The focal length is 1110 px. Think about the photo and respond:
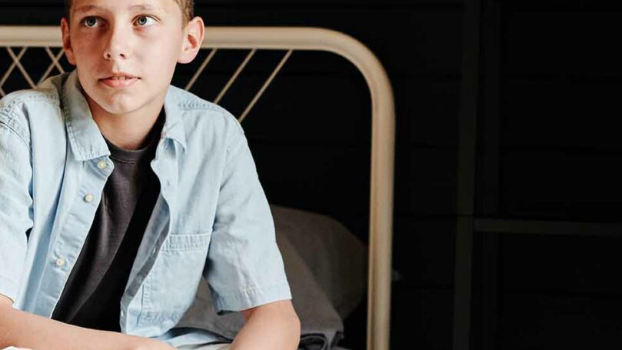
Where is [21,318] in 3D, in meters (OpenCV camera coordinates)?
(-0.38, 0.19, 1.45)

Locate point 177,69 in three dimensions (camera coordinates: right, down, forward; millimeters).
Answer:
(-281, -222, 2321)

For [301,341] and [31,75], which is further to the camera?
[31,75]

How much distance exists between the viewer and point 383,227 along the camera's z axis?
7.00 ft

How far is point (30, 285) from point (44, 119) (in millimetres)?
246

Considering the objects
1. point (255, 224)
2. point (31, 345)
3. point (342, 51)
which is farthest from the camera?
point (342, 51)

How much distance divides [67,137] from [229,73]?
2.46 ft

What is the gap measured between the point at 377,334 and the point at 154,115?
68 centimetres

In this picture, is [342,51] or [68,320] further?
[342,51]

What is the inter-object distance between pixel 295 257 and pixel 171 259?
41cm

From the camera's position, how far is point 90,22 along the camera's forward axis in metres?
1.61

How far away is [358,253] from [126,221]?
0.66 m

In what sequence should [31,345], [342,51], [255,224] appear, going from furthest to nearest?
[342,51], [255,224], [31,345]

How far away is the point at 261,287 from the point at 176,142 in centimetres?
25

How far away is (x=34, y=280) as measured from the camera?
1616 mm

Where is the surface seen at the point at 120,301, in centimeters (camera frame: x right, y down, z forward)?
(-29, 19, 167)

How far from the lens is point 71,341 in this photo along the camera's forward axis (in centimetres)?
143

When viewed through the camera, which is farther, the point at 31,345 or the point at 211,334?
the point at 211,334

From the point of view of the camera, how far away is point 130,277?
1659 millimetres

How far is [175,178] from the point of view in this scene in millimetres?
1674

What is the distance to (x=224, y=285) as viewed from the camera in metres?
1.69

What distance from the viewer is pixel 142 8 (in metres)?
1.60

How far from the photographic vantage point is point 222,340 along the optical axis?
175 centimetres
